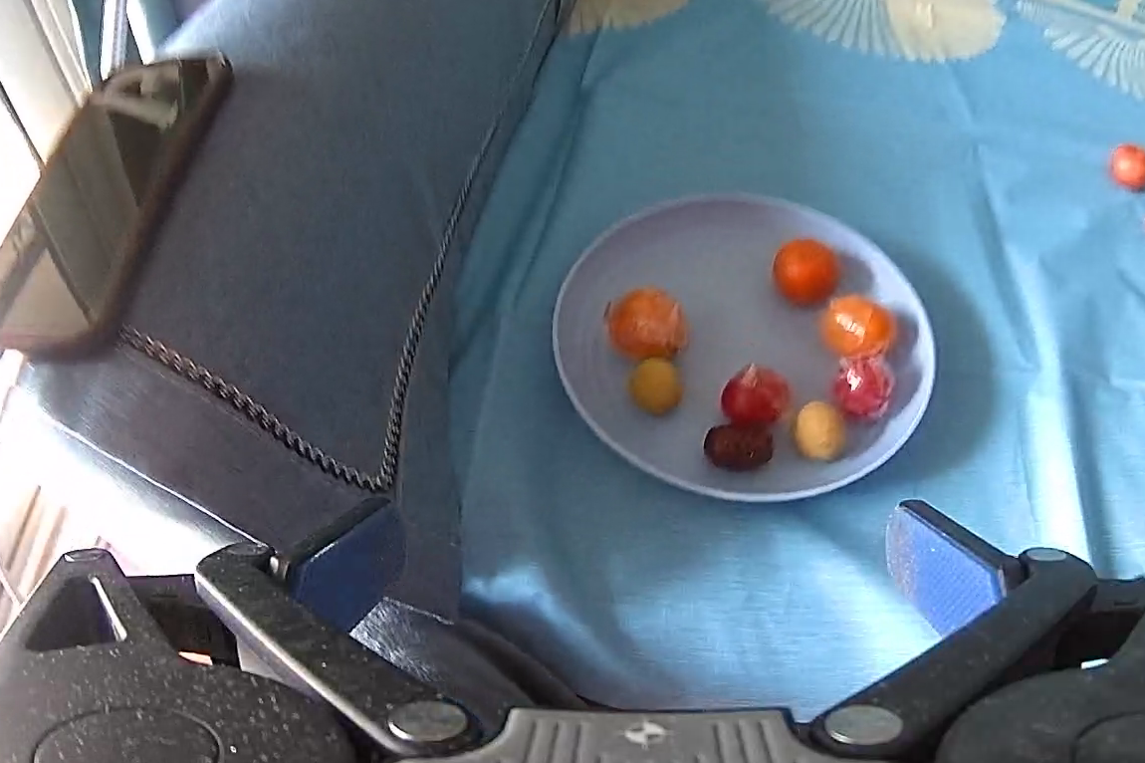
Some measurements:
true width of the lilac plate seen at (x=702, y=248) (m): 0.20
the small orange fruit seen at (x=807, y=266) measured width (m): 0.04
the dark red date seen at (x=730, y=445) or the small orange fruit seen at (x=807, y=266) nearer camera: dark red date
